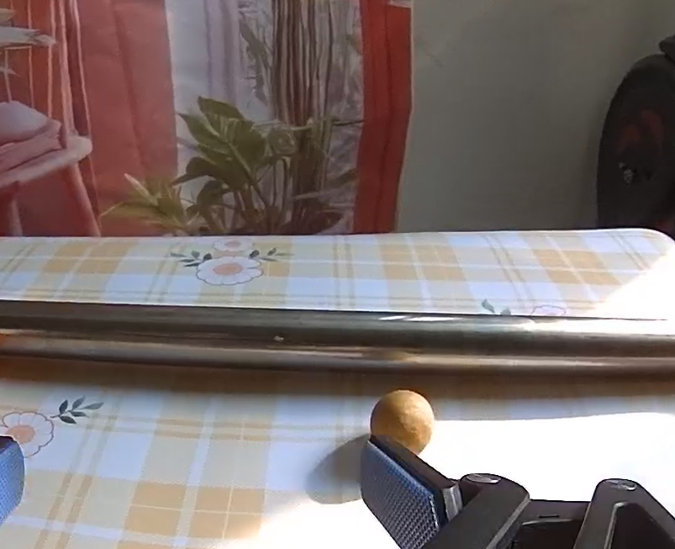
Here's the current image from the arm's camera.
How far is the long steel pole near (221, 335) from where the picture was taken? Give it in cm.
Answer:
27.3
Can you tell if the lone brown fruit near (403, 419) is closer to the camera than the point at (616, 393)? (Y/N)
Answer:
Y.
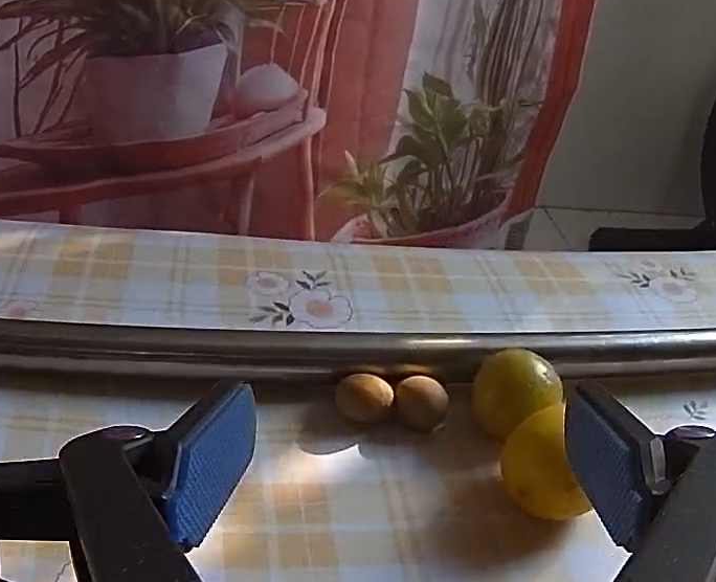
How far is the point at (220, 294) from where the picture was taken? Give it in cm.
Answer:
47.5
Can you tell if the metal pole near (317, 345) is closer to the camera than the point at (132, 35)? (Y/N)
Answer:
Y.
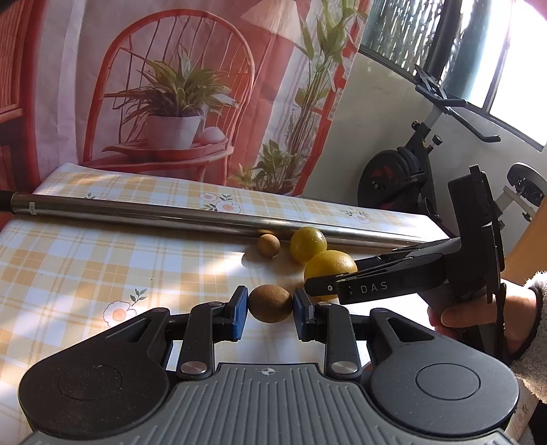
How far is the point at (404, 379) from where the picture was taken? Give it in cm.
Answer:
4.9
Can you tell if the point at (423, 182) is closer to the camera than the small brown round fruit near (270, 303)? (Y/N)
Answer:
N.
